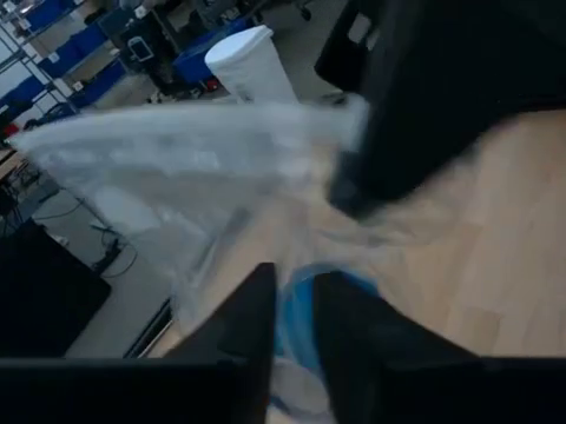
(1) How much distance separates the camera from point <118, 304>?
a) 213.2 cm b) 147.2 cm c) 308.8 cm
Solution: a
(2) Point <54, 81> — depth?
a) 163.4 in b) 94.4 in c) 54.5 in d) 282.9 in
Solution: a
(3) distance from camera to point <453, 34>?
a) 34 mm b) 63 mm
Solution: b
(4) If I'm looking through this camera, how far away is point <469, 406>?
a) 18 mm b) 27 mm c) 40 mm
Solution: c
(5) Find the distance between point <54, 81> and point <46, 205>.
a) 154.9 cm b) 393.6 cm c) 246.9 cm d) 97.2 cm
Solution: a
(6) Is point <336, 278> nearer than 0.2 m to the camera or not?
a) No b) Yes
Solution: b
